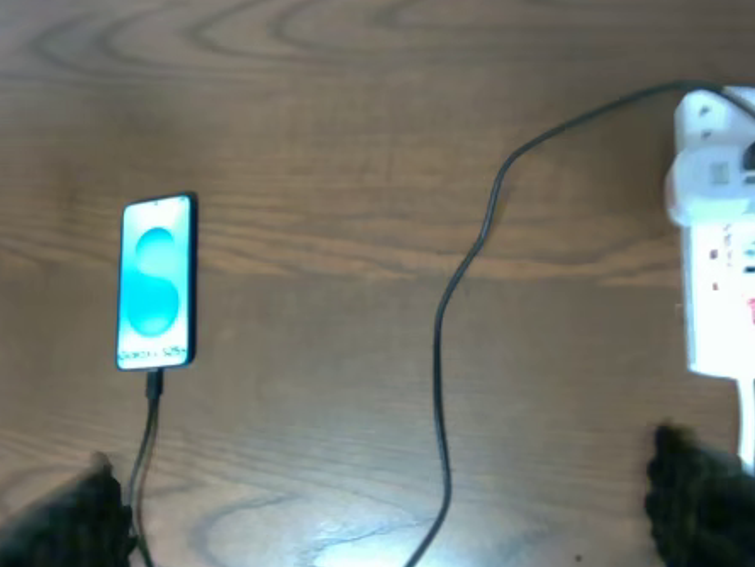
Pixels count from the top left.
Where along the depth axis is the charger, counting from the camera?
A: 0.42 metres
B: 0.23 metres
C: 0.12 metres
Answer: A
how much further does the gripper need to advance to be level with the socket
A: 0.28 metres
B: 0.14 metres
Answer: A
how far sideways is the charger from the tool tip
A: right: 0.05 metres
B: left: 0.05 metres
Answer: A
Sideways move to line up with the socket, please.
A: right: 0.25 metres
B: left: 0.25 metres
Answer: A
